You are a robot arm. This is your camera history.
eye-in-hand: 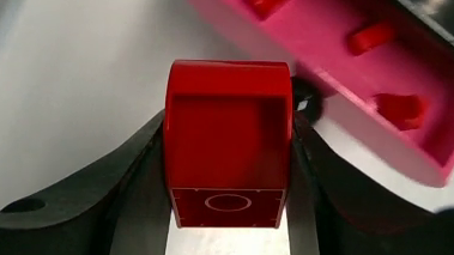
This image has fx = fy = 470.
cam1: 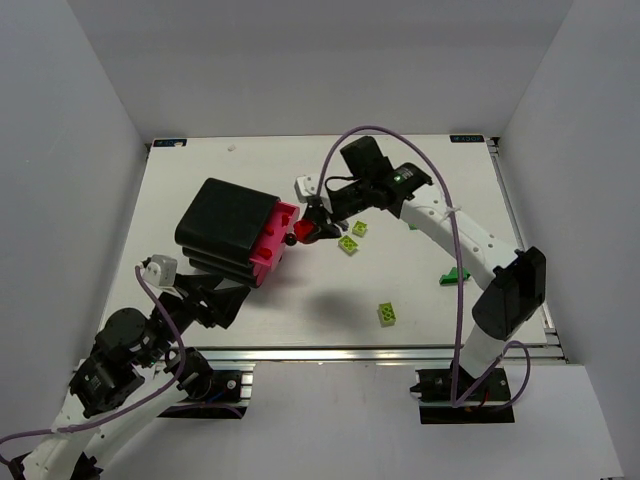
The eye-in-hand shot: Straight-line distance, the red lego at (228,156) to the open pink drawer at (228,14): 0.138 m.
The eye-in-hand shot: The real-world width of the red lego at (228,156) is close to 0.033 m.
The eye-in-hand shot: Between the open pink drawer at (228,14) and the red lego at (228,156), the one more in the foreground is the red lego.
